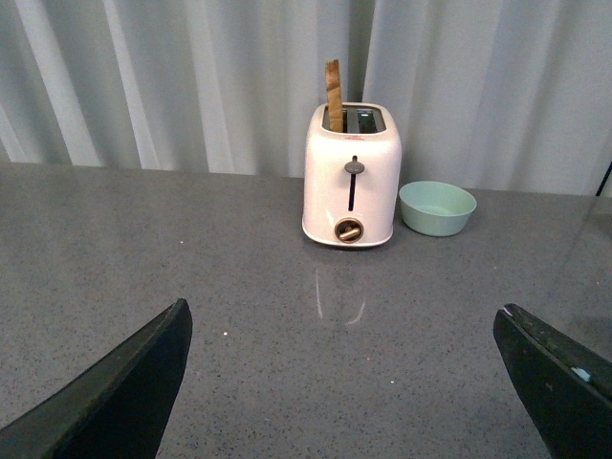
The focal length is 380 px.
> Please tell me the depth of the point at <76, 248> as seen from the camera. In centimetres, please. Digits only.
55.9
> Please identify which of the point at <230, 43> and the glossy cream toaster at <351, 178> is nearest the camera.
glossy cream toaster at <351, 178>
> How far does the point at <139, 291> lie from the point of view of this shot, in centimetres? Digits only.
47.8
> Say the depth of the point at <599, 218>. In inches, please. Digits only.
25.9
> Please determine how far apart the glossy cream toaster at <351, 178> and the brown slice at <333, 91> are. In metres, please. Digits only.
0.133
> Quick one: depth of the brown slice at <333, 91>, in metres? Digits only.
0.520
